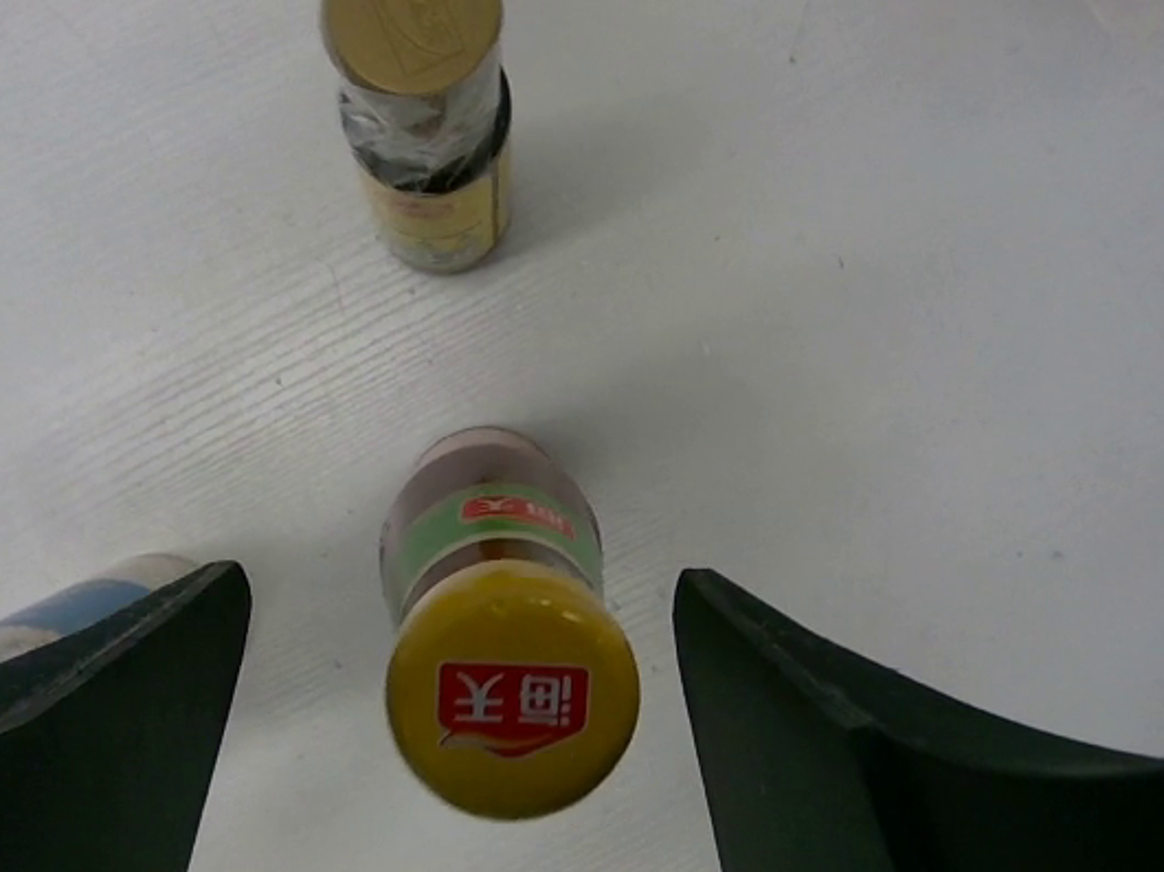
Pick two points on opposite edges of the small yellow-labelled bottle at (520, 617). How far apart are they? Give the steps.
Physical size ≈ 2.8 cm
Endpoints: (393, 653), (601, 596)
Size in pixels = √((601 − 393)² + (653 − 596)²) = 216 px
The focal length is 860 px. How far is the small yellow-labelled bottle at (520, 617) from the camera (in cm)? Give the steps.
Distance = focal length × physical size ÷ size in pixels = 860 × 2.8 ÷ 216 = 11.1 cm
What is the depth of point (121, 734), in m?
0.100
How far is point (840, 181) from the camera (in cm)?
28.5
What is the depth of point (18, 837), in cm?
7.8
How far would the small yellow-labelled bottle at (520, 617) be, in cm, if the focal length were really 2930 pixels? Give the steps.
Distance = focal length × physical size ÷ size in pixels = 2930 × 2.8 ÷ 216 = 38.0 cm
